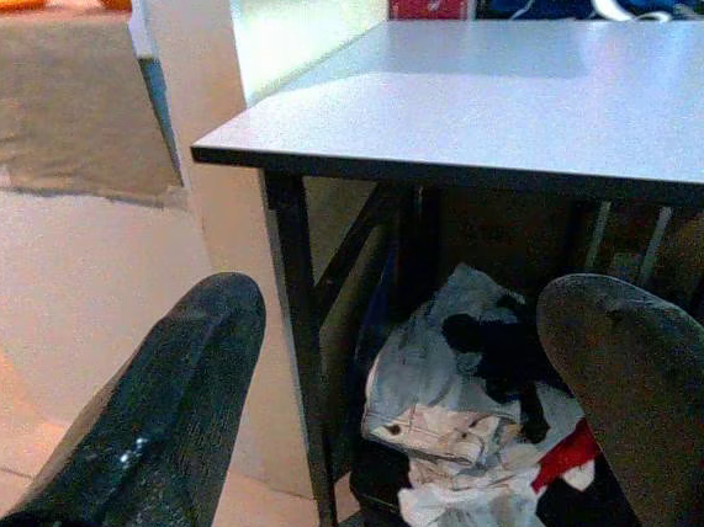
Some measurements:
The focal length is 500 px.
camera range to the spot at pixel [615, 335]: 7.8 centimetres
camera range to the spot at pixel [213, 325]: 7.6 centimetres
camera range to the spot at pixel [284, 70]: 55.6 centimetres
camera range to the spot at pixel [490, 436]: 65.1 centimetres
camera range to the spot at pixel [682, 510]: 6.5 centimetres
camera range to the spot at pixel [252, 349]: 9.7 centimetres
